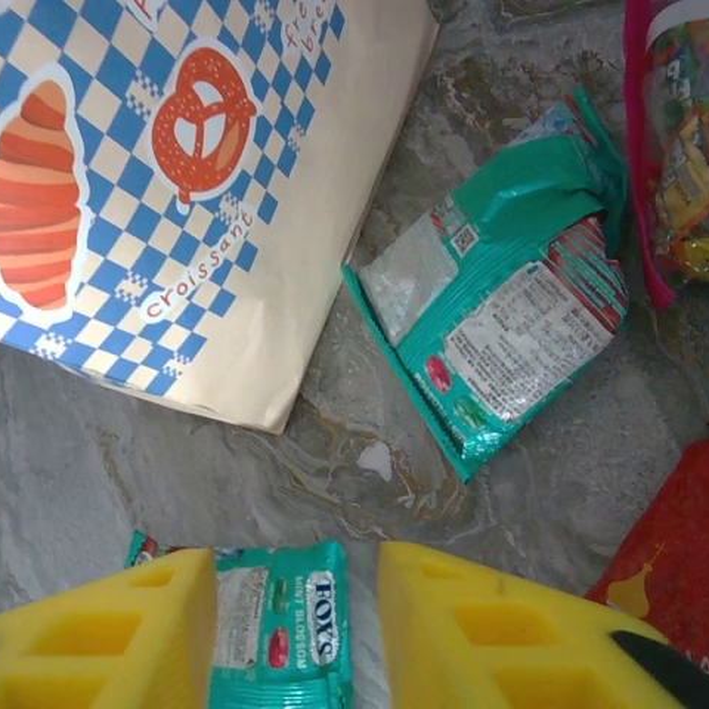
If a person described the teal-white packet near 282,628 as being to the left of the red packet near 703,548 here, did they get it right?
yes
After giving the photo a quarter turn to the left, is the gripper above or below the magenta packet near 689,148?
below
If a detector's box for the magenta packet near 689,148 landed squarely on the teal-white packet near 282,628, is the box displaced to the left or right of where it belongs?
left
